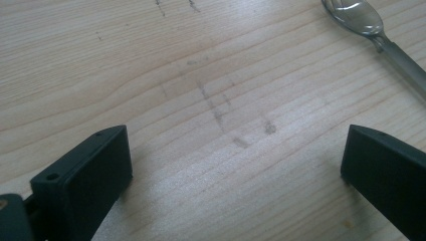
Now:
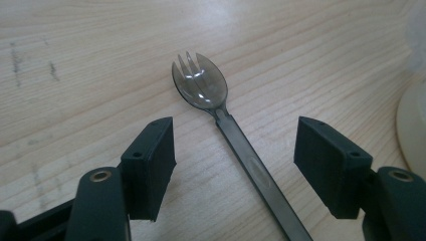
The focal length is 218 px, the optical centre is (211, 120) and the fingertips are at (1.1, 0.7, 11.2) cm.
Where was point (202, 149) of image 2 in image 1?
[363, 75]
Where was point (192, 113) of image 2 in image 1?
[343, 44]
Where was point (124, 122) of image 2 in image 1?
[275, 48]
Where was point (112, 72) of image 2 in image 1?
[249, 6]
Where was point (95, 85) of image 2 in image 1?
[237, 16]
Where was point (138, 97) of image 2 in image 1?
[282, 28]
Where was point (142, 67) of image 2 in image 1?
[278, 2]
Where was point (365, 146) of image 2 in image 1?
out of view
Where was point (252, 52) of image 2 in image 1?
out of view
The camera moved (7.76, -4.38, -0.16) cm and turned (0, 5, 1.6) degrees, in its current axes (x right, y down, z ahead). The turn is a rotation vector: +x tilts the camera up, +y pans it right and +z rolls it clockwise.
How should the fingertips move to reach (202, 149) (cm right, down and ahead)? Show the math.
Match in image 1: (363, 75)
Lens distortion: small
With the camera's turn undone = (363, 75) rotated by (0, -5, -1.6) degrees = (335, 74)
Parallax in x = 335 - 202 = 133 px
Pixels from centre = 335 - 211 = 124 px
Depth = (focal length * move right - pixels from centre * move ahead) / parallax = (218 * 7.76 - 124 * (-0.16)) / 133 = (1691.68 - (-19.84)) / 133 = 1711.52 / 133 = 12.9 cm
Right of the camera = (x - centre x) * depth / focal length = (202 - 211) * 12.9 / 218 = -0.5 cm
Down from the camera = (y - centre y) * depth / focal length = (149 - 120) * 12.9 / 218 = 1.7 cm
From the fingertips = (right, down, depth) - fingertips = (-0.5, 1.7, 12.9) - (1.1, 0.7, 11.2) = (-1.6, 1.0, 1.7) cm
Between the fingers? maybe
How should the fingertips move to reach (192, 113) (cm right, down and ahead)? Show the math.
Match in image 1: (343, 44)
Lens distortion: small
With the camera's turn undone = (343, 44) rotated by (0, -5, -1.6) degrees = (316, 44)
Parallax in x = 316 - 192 = 124 px
Pixels from centre = 316 - 211 = 105 px
Depth = (focal length * move right - pixels from centre * move ahead) / parallax = (218 * 7.76 - 105 * (-0.16)) / 124 = (1691.68 - (-16.8)) / 124 = 1708.48 / 124 = 13.8 cm
Right of the camera = (x - centre x) * depth / focal length = (192 - 211) * 13.8 / 218 = -1.2 cm
Down from the camera = (y - centre y) * depth / focal length = (113 - 120) * 13.8 / 218 = -0.4 cm
From the fingertips = (right, down, depth) - fingertips = (-1.2, -0.4, 13.8) - (1.1, 0.7, 11.2) = (-2.3, -1.1, 2.6) cm
Between the fingers? no
